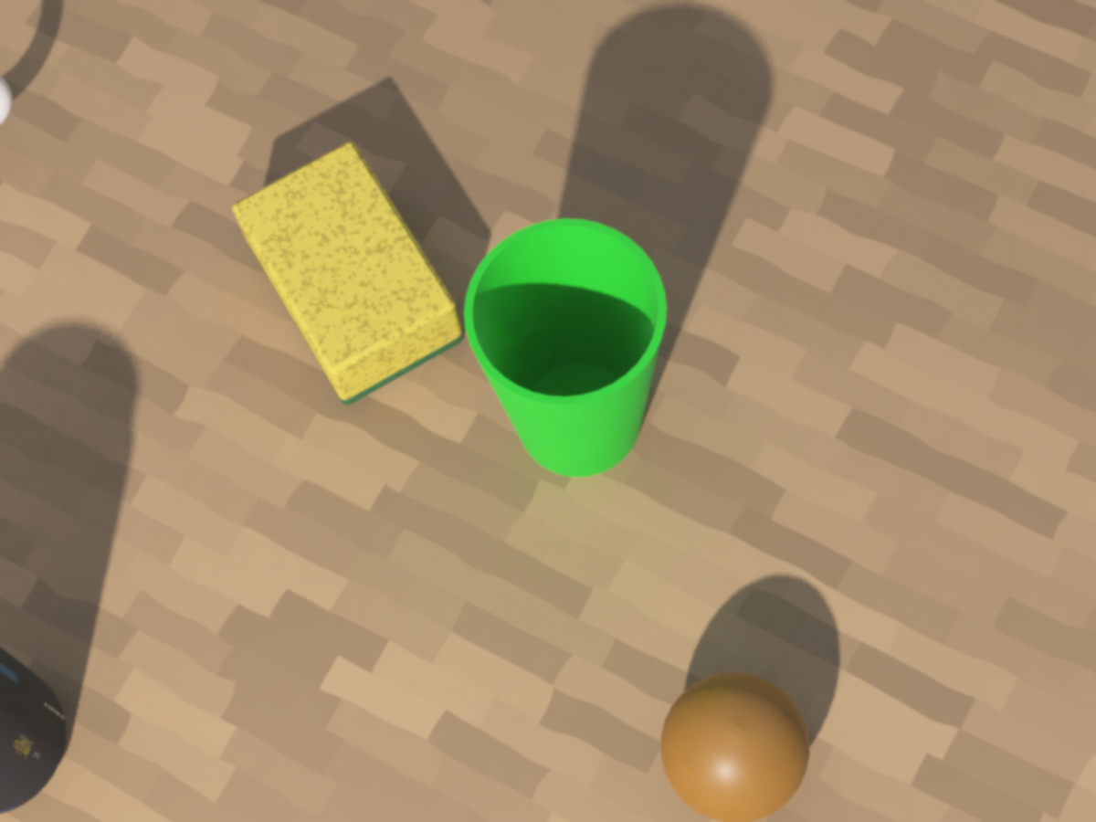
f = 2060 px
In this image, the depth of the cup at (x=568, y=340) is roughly 0.849 meters.
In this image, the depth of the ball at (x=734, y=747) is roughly 0.755 meters.
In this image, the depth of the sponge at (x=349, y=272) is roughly 0.850 meters.
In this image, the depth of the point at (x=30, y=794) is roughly 0.809 meters.
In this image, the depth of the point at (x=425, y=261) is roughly 0.850 meters.
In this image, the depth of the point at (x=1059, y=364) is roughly 0.860 meters.
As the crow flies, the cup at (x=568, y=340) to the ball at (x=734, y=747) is 0.189 meters.
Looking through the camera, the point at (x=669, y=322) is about 0.877 meters away.
